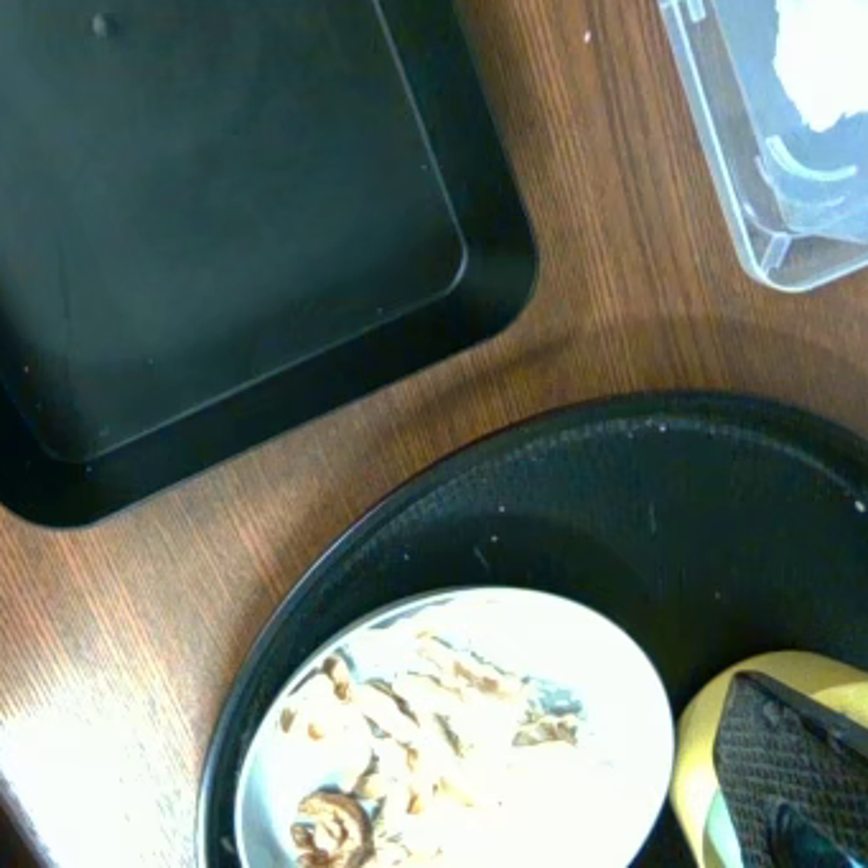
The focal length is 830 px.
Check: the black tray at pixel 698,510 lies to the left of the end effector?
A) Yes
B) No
B
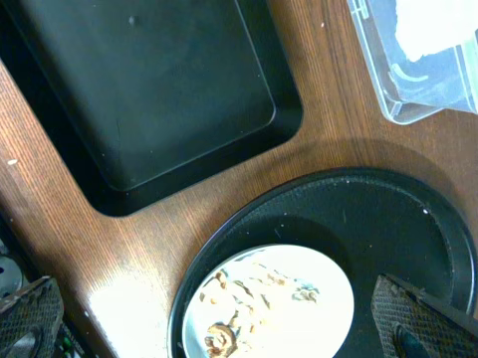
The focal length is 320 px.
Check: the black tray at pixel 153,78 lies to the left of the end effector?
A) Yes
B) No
A
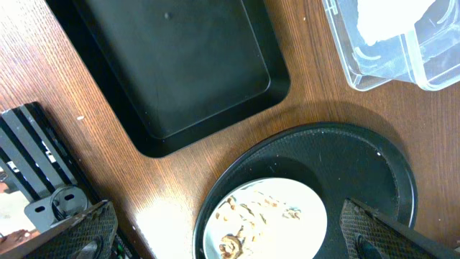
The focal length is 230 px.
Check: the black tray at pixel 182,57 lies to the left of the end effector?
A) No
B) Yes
B
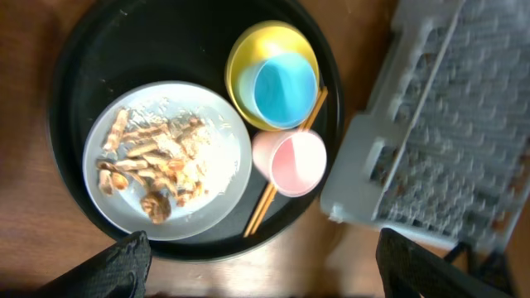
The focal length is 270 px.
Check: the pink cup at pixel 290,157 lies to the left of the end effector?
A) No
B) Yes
A
